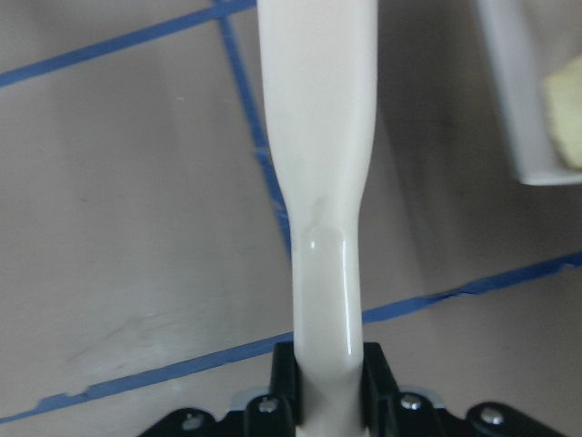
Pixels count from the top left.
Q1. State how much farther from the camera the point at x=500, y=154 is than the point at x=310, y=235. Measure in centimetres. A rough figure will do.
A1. 15 centimetres

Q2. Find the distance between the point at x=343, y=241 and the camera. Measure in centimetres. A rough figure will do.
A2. 14 centimetres

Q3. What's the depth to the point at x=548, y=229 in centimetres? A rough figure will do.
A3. 30 centimetres

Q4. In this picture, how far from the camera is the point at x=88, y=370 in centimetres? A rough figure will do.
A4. 31 centimetres

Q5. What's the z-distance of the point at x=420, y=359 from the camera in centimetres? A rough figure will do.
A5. 30 centimetres

